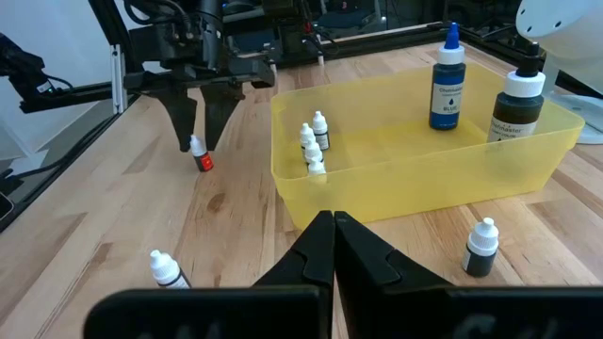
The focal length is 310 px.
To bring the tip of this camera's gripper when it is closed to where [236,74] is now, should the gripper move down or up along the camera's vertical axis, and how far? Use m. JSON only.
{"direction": "up", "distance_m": 0.122}

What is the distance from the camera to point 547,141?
237 mm

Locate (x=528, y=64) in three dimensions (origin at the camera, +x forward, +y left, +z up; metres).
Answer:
(0.243, -0.179, 0.085)

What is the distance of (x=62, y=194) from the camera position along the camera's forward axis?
407 mm

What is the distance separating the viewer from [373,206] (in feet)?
0.870

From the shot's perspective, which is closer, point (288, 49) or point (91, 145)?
point (91, 145)

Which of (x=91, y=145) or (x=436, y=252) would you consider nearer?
(x=436, y=252)

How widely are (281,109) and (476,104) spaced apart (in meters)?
0.235

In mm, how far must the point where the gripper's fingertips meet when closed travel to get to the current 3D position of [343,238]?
26

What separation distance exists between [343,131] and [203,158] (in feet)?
0.600

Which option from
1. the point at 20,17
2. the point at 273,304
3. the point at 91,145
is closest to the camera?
the point at 273,304

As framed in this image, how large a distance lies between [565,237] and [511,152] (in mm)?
75

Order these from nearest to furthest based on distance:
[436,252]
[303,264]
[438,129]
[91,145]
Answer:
[303,264] < [436,252] < [438,129] < [91,145]

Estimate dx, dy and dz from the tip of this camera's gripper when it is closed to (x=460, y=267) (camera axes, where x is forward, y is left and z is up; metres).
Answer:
(0.116, -0.105, -0.053)

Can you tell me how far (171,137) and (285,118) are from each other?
218 millimetres

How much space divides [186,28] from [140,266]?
232 millimetres

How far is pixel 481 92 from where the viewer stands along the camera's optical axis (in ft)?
1.159

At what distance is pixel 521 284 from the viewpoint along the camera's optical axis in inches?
8.12

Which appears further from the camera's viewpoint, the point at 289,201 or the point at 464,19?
the point at 464,19

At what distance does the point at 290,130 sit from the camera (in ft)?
1.313

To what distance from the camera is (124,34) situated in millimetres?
652

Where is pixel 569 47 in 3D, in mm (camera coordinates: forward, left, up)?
(278, -243, 112)

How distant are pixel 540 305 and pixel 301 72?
668mm

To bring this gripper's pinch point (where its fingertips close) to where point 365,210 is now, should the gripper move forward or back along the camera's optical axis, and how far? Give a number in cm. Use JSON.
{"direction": "forward", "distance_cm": 15.8}

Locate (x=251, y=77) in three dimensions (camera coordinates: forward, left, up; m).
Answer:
(0.337, 0.057, 0.102)

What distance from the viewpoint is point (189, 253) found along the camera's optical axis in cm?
28.3

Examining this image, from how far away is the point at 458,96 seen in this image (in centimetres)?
35.6
